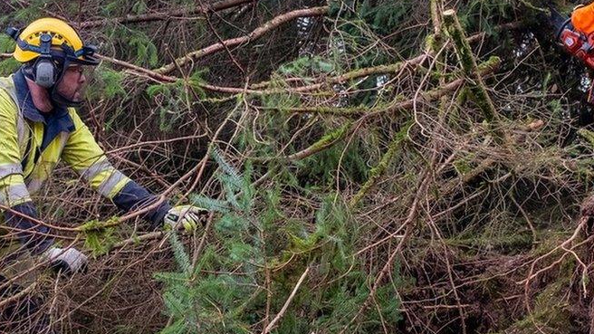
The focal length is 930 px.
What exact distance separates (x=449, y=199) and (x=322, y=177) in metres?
0.73

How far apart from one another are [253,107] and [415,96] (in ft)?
2.47

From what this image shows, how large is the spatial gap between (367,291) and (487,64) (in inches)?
53.6

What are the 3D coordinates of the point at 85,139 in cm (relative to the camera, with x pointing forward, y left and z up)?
(455, 103, 13)

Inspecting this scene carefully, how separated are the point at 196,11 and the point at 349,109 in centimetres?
236

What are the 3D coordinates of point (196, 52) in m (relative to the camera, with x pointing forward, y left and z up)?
(5.89, 0.63, 0.73)

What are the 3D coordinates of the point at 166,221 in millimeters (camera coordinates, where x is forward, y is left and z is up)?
(4177, 588, -244)

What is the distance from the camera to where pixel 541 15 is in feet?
20.4

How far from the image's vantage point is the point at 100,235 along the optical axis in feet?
13.0

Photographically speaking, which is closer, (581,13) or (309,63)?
(309,63)

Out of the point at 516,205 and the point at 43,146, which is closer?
the point at 43,146

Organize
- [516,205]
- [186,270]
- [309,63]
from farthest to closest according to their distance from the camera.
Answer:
[516,205]
[309,63]
[186,270]

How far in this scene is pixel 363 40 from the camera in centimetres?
598

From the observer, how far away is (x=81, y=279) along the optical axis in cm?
430

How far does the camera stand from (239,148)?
452 cm

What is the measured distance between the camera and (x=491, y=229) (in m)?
5.47

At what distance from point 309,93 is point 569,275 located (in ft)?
5.51

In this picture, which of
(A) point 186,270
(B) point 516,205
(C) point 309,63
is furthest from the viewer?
(B) point 516,205

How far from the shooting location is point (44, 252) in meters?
3.98

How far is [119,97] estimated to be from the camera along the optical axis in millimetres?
5862

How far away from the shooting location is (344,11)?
20.4ft

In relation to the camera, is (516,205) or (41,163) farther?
(516,205)

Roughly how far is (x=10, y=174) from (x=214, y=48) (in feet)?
7.63
